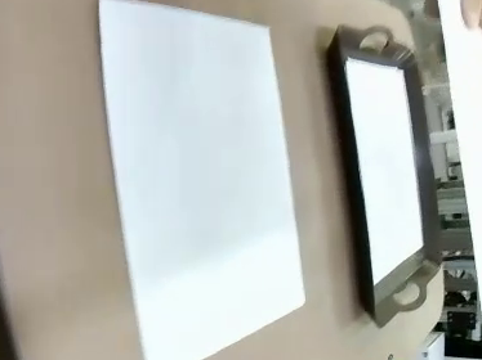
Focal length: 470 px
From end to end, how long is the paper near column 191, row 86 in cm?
30.0
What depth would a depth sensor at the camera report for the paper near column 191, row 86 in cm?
37.8
